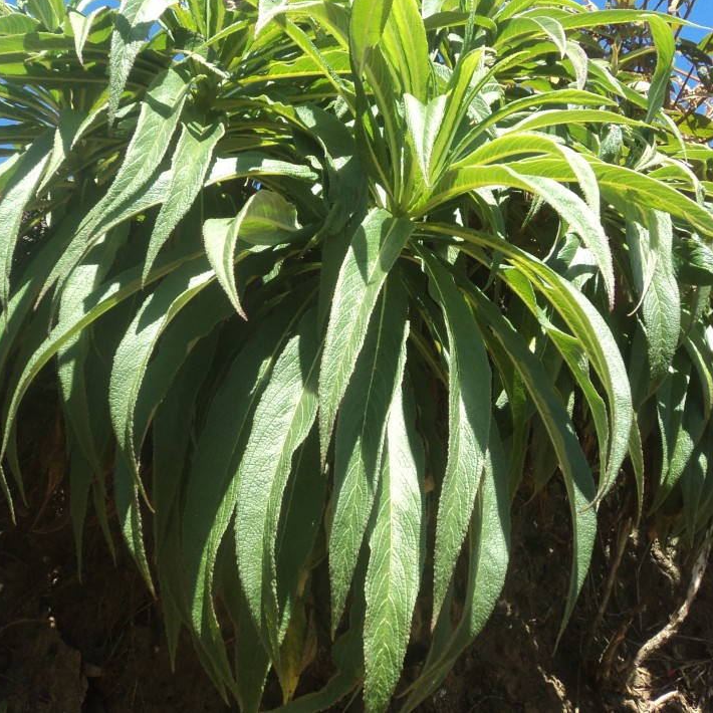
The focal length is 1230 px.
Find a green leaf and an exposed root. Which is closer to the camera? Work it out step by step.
Green leaf: at (460, 425), depth ≈ 86.3 cm
Exposed root: at (670, 624), depth ≈ 130.2 cm
Compare the depths: 86.3 < 130.2
Closer to the camera: green leaf
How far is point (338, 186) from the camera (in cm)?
93.4
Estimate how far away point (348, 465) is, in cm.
84.9
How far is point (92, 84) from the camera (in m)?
0.98
